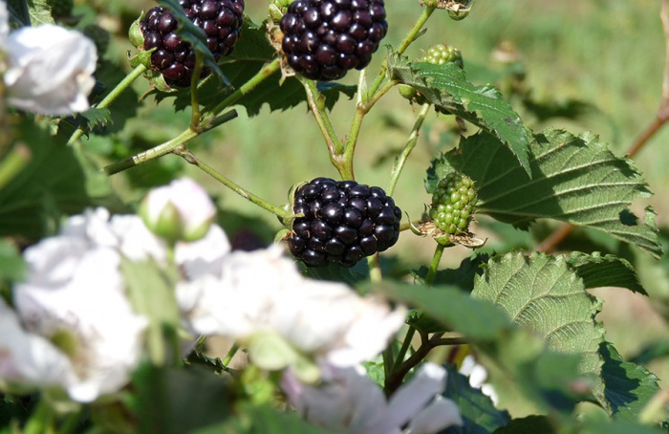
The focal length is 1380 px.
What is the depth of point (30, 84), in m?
0.220
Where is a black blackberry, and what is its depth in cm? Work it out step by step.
Position in the image: (341, 222)
Edges: (291, 227), (400, 216)
Span in pixels = sqrt((400 - 291)^2 + (227 - 216)^2) = 110 px
True span: about 2.5 cm
Distance = focal length * true span / span in pixels = 1380 * 2.5 / 110 = 31.4 cm
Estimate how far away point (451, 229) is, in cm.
32.5
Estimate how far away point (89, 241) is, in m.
0.215
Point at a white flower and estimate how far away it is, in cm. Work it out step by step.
Position in the image: (286, 307)
Edges: (181, 284), (393, 334)
Span in pixels = sqrt((393 - 181)^2 + (334 - 284)^2) = 218 px
True span: about 3.3 cm
Distance = focal length * true span / span in pixels = 1380 * 3.3 / 218 = 20.9 cm
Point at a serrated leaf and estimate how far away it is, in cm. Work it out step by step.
Position in the image: (554, 184)
Edges: (436, 159), (654, 214)
Span in pixels = sqrt((654 - 436)^2 + (214 - 159)^2) = 225 px
True span: about 5.6 cm
Distance = focal length * true span / span in pixels = 1380 * 5.6 / 225 = 34.3 cm
